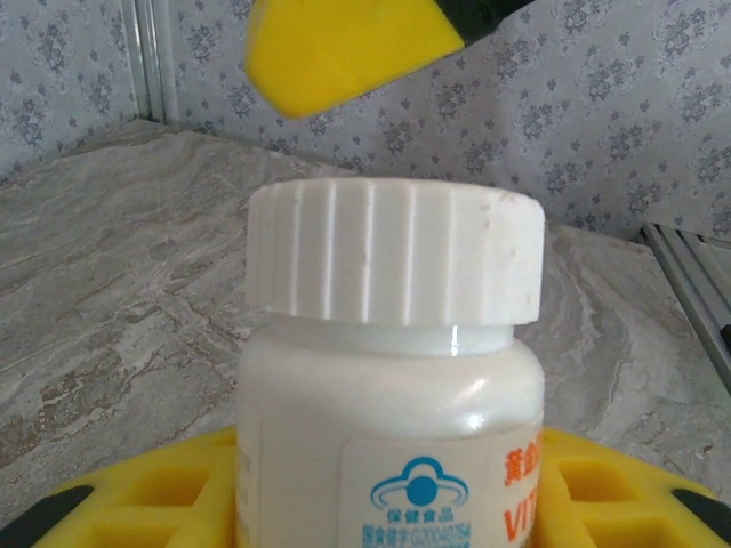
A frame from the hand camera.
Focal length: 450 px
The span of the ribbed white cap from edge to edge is 15 millimetres.
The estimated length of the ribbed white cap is 37 millimetres.
